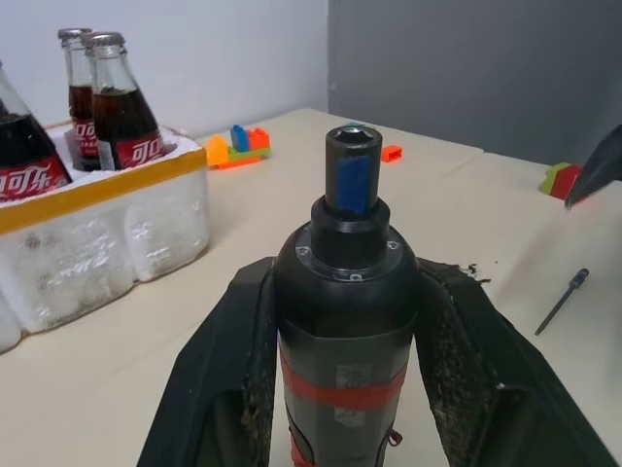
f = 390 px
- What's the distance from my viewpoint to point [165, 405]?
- ~5.9 cm
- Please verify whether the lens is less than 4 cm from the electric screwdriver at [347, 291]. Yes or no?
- no
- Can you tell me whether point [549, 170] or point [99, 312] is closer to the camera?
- point [99, 312]
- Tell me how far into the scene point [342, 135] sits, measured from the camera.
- ~7.1 cm
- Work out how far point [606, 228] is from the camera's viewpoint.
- ~37.4 cm
